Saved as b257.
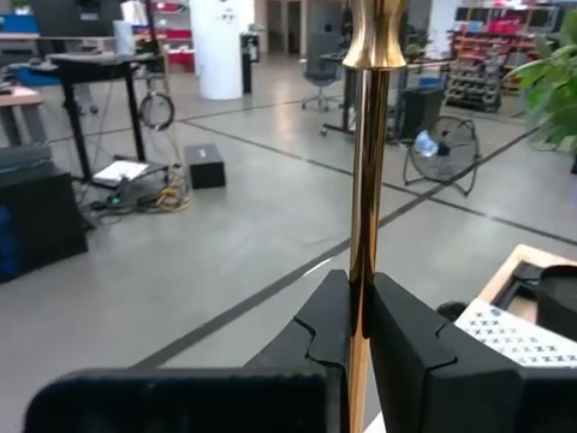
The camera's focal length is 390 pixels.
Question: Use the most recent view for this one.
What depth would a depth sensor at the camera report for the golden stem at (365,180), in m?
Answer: 0.09

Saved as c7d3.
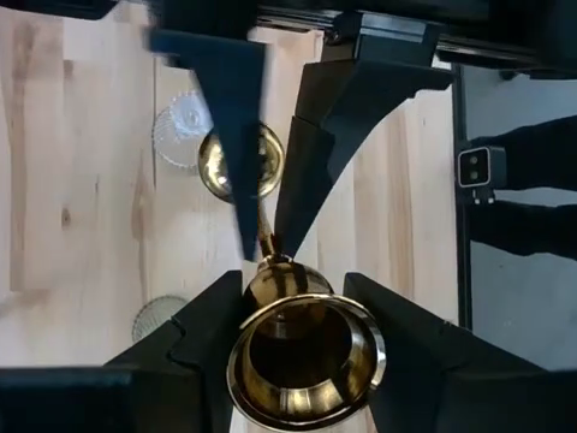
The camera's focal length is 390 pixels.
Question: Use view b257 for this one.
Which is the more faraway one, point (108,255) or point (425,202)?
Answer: point (425,202)

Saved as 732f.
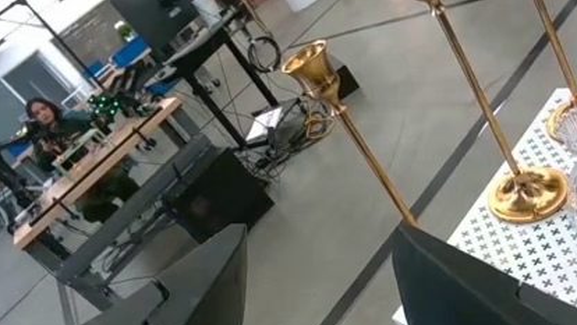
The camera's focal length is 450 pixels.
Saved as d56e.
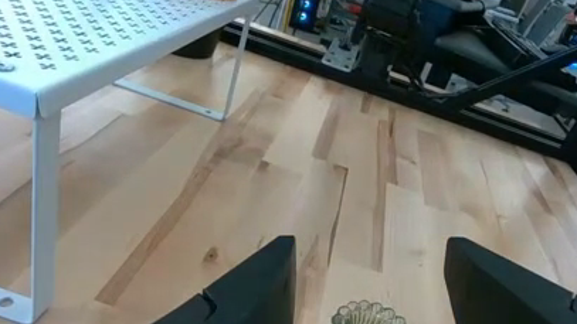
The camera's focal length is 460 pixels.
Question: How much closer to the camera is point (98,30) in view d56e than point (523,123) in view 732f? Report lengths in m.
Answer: 1.80

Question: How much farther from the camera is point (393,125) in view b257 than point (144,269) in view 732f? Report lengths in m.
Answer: 1.17

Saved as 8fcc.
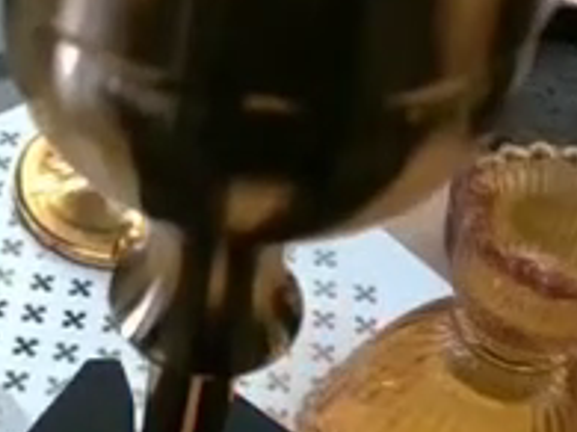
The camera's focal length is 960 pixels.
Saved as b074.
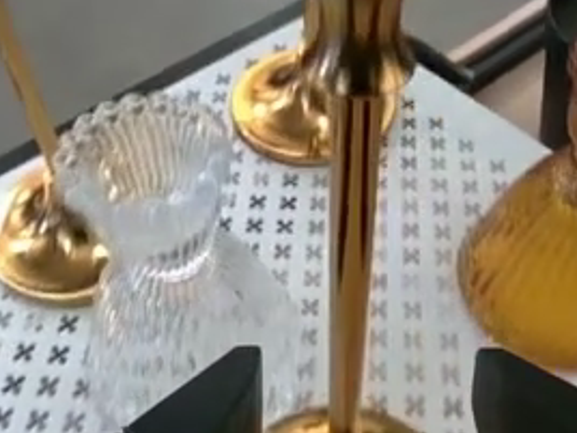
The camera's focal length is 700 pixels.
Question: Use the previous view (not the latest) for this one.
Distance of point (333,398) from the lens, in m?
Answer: 0.24

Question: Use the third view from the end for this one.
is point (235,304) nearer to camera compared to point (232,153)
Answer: yep

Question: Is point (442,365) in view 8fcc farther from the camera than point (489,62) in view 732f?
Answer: nope

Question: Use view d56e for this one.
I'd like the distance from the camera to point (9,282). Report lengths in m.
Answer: 0.27

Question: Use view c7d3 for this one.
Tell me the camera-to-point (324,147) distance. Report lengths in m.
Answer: 0.12

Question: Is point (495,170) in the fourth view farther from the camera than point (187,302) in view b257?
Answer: nope

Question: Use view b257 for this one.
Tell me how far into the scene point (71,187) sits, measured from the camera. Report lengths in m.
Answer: 2.16

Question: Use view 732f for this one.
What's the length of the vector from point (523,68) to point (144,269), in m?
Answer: 2.70

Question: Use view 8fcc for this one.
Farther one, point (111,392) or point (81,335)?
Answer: point (81,335)

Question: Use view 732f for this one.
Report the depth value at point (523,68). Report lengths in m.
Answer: 2.40

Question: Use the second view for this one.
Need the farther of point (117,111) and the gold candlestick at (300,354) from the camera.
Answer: point (117,111)

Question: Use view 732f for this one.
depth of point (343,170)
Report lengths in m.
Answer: 2.71

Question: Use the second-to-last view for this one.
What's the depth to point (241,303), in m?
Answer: 0.07

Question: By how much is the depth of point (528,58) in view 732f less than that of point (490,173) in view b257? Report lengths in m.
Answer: 1.13

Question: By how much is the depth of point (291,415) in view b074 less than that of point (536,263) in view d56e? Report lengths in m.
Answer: 0.24

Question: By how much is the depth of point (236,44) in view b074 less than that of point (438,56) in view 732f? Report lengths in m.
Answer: 1.07

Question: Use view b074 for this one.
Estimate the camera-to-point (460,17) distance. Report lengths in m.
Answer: 2.06

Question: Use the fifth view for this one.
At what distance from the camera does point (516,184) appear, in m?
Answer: 0.19

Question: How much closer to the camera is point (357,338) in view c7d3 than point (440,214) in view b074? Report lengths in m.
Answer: 0.16

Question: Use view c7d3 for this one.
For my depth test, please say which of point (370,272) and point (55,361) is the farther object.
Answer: point (370,272)

